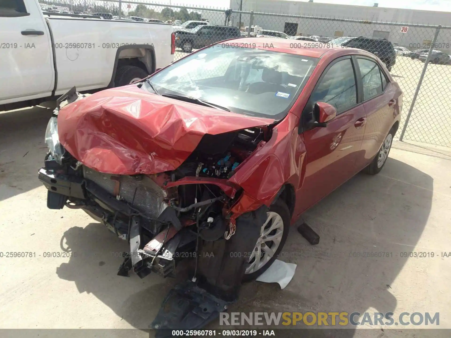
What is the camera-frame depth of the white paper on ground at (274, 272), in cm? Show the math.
Opposite edges: (255, 280), (296, 264)
Real size parallel to the image plane: about 38.8 cm
Size in the image = sqrt((296 - 255)^2 + (280 - 264)^2) = 44 px
Focal length: about 340 px
Depth = focal length * real size / size in the image = 340 * 38.8 / 44 = 299.8 cm
